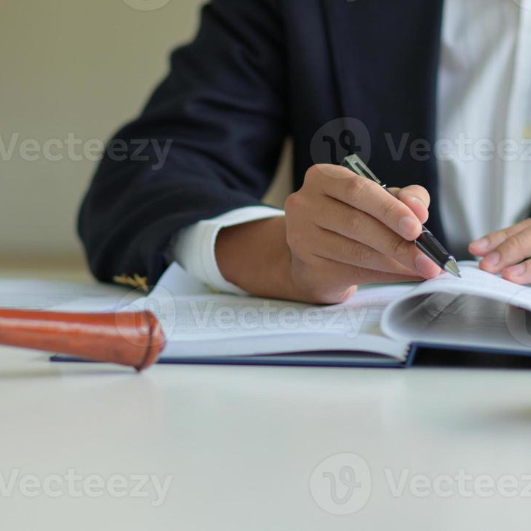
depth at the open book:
1.17 metres
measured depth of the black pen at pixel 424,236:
1.21 metres
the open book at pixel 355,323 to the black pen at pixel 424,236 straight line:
0.08 metres
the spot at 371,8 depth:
1.67 metres
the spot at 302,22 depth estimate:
1.68 metres
